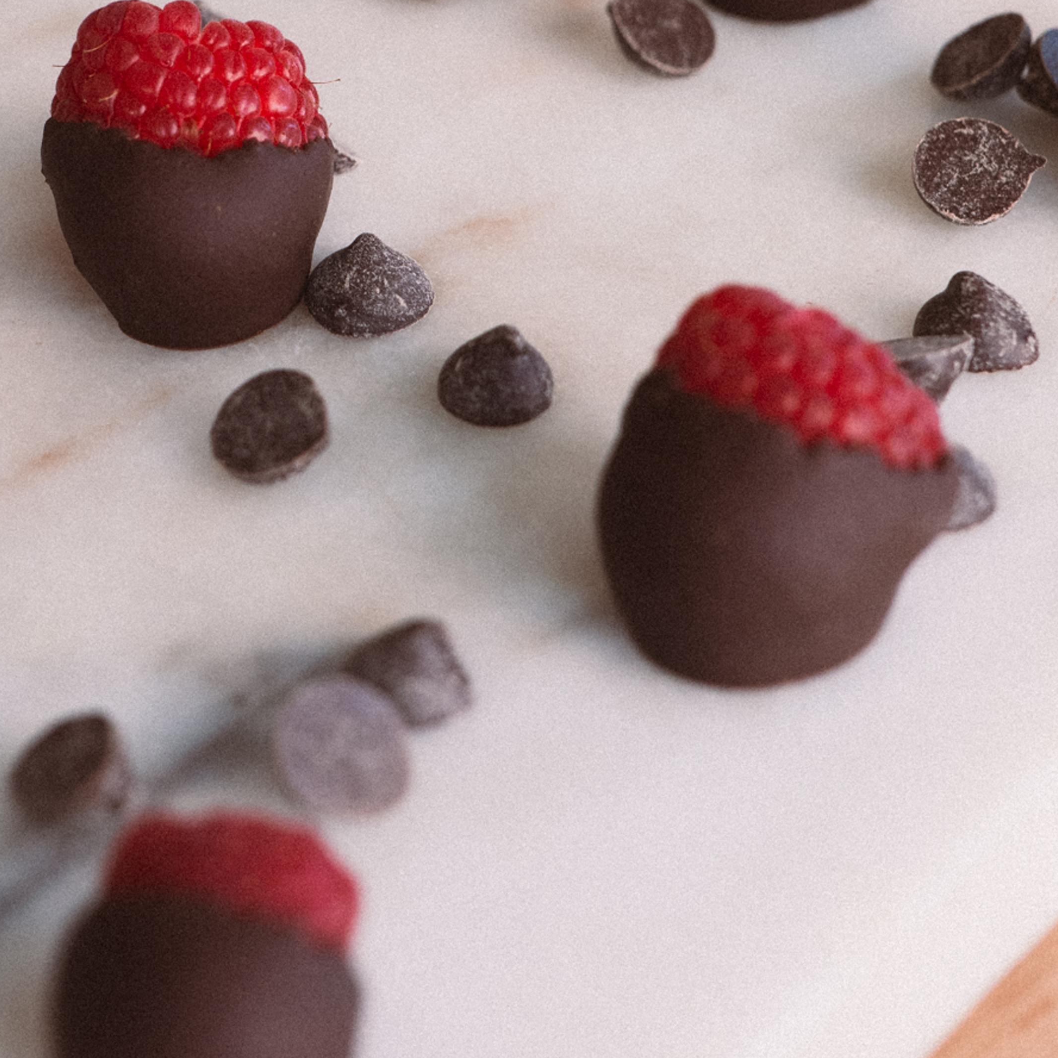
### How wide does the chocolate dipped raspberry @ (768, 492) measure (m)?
0.022

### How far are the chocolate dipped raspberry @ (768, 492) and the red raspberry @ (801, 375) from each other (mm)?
9

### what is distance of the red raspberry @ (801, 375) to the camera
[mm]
279

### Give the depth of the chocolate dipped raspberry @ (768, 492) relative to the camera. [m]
0.277

